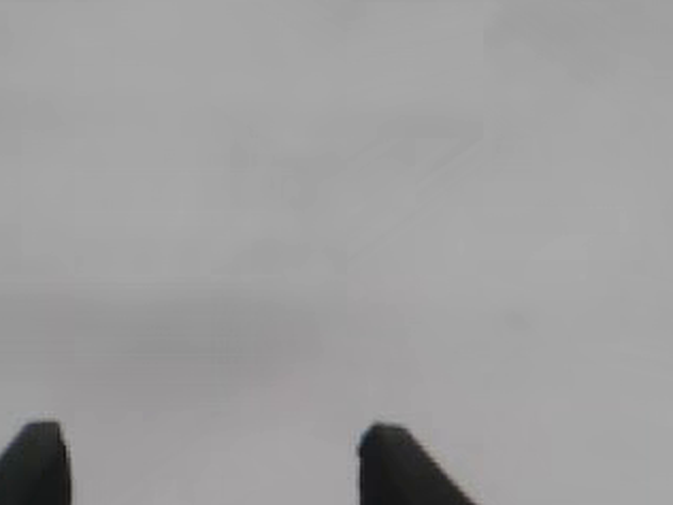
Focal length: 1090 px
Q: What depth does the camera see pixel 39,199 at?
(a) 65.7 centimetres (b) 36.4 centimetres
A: (b) 36.4 centimetres
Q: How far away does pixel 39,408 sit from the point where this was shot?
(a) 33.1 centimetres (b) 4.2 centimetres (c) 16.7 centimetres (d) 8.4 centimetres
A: (a) 33.1 centimetres
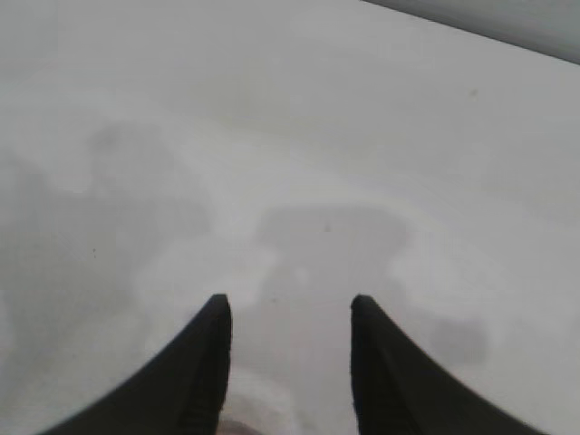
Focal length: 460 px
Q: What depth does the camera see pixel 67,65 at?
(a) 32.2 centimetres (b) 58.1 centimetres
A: (a) 32.2 centimetres
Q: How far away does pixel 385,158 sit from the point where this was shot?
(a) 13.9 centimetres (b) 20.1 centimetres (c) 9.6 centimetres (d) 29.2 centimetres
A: (d) 29.2 centimetres
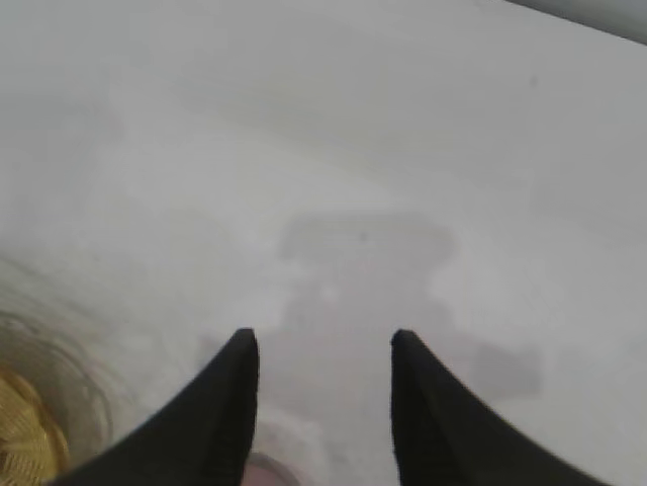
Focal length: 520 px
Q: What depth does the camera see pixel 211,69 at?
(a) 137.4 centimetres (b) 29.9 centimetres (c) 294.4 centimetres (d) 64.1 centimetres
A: (b) 29.9 centimetres
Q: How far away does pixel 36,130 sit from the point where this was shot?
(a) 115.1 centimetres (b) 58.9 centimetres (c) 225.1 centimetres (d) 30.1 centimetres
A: (d) 30.1 centimetres
